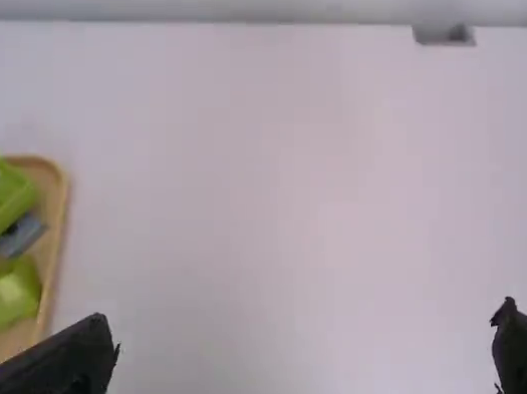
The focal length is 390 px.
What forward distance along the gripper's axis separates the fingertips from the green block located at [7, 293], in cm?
12
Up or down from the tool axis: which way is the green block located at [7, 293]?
down
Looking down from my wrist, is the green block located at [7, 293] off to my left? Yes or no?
yes
